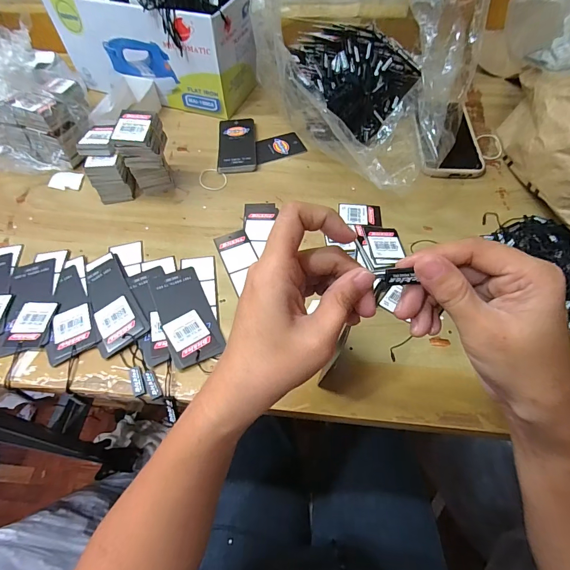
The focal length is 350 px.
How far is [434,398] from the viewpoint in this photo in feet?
0.994

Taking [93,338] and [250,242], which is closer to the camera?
[93,338]

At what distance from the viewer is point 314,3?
0.591 m

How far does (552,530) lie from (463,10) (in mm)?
410

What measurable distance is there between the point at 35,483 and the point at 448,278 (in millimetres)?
1349

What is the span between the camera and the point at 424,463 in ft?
2.667

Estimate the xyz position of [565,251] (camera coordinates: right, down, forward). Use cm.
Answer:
(29.4, -3.5, 37.0)

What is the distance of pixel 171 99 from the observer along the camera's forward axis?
55.1 centimetres

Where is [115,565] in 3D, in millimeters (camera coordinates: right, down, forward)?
(-100, 166, 208)

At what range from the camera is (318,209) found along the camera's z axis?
0.583ft

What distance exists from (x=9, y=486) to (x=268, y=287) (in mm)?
1344

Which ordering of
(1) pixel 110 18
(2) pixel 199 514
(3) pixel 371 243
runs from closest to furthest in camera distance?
(2) pixel 199 514, (3) pixel 371 243, (1) pixel 110 18

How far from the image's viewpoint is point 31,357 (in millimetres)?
330

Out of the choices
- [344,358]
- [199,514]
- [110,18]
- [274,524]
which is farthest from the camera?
[110,18]

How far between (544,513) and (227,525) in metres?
0.341

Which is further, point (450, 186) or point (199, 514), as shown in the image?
point (450, 186)

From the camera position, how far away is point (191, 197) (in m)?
0.452

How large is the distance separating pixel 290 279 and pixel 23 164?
1.569ft

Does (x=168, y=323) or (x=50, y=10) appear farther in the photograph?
(x=50, y=10)

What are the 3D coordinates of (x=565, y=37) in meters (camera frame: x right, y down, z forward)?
(0.299, -0.264, 0.376)

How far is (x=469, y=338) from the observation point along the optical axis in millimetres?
181

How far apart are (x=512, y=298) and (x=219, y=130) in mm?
460

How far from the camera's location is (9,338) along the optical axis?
13.20 inches
